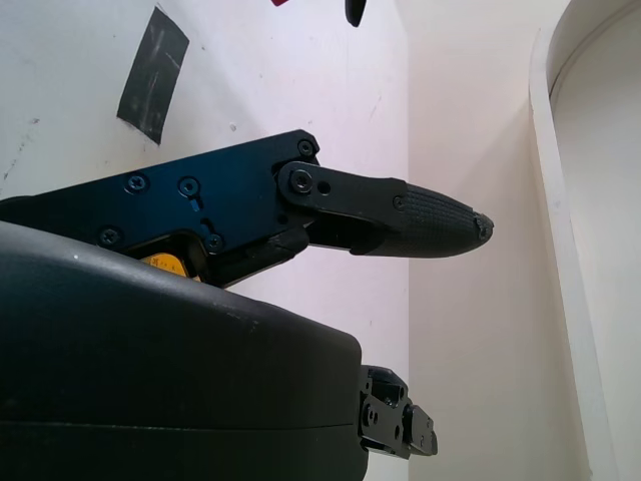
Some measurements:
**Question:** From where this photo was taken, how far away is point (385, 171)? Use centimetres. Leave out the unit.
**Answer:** 65

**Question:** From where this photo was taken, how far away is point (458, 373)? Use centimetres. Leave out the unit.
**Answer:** 69

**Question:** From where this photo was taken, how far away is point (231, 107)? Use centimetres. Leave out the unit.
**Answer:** 30

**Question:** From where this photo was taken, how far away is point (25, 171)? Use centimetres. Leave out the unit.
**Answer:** 16

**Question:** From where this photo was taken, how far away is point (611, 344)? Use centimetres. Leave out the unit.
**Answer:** 65

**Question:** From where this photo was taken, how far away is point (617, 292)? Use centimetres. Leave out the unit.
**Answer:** 67

